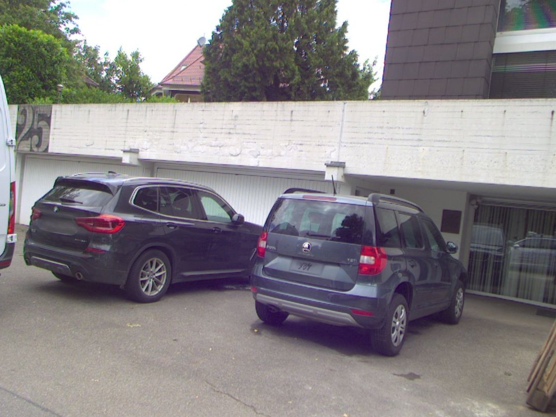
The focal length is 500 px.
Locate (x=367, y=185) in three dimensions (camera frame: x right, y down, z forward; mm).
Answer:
(1893, -471, 10571)

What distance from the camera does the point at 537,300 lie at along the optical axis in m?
10.3

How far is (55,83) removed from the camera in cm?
1586

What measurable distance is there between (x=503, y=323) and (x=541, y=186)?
215cm

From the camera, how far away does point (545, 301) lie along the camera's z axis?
1028 cm

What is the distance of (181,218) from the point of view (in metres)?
6.99

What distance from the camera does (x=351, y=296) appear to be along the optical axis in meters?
4.97

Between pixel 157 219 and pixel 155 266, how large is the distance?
0.62 m

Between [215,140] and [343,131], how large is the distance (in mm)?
3012

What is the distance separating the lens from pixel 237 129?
10635mm

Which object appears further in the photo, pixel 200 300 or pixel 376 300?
pixel 200 300

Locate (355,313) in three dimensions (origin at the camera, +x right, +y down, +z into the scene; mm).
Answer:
(773, 1012, 4973)

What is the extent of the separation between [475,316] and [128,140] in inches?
342

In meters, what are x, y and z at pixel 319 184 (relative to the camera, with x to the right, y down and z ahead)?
(0.86, -0.48, 10.29)

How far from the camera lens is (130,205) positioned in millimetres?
6434

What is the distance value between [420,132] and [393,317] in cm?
441

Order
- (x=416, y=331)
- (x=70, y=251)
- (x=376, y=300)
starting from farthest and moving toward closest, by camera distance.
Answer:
1. (x=416, y=331)
2. (x=70, y=251)
3. (x=376, y=300)

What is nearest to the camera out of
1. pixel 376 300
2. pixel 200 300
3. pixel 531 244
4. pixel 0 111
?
pixel 376 300

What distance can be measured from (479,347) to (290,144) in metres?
5.24

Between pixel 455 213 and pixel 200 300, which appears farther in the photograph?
pixel 455 213

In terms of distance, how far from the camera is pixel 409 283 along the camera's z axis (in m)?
5.52

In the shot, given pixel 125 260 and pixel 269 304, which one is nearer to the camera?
pixel 269 304

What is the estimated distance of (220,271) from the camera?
7882 millimetres
